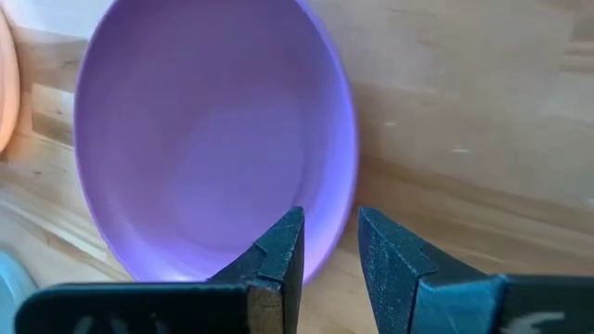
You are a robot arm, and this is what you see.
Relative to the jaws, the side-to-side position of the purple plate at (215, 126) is 0.065 m to the left.
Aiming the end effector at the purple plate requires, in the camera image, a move up.
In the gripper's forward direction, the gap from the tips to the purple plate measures 0.090 m.
